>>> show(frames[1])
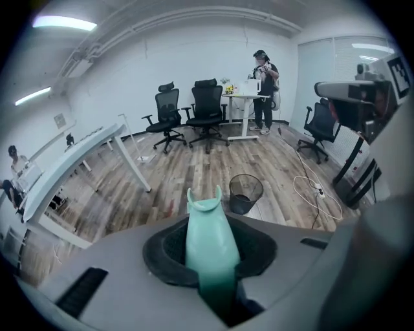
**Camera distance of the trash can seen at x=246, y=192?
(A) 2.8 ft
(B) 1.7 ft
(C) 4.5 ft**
A

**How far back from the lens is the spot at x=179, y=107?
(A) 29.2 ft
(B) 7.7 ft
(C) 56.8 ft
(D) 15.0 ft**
B

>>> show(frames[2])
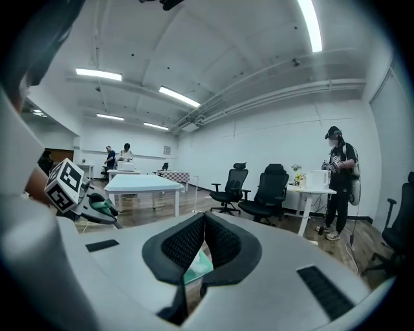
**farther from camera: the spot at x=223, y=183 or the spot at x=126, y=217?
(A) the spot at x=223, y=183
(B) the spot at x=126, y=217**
A

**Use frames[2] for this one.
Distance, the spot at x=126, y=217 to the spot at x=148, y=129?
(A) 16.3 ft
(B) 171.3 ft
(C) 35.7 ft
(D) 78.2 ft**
A

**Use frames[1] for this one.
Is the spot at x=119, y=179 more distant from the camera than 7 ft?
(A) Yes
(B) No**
B

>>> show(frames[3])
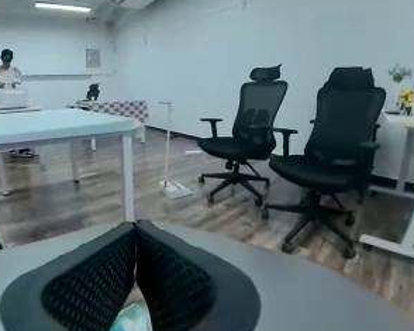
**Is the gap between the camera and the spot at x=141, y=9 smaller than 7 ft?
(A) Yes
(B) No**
B

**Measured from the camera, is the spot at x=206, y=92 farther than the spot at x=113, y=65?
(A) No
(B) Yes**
A

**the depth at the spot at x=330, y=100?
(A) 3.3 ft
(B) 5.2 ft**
B

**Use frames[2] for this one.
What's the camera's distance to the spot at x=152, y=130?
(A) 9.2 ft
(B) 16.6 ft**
B

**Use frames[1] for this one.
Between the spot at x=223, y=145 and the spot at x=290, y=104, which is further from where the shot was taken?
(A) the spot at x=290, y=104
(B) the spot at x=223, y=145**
A

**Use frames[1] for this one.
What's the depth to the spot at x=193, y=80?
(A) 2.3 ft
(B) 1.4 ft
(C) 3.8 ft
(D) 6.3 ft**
D

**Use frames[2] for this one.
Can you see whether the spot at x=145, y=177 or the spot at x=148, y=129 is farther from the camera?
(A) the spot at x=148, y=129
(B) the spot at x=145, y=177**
A

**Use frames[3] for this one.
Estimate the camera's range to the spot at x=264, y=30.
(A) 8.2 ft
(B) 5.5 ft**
A

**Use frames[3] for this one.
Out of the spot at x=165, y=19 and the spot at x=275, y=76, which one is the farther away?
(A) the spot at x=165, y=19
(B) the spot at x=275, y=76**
A

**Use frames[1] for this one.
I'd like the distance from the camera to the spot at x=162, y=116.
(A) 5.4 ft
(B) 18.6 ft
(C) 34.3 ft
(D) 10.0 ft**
A

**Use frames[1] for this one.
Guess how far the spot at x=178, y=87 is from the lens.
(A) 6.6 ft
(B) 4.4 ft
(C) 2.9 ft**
A

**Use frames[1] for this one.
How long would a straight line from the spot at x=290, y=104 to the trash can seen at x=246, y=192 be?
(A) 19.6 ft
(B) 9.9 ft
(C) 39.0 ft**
B

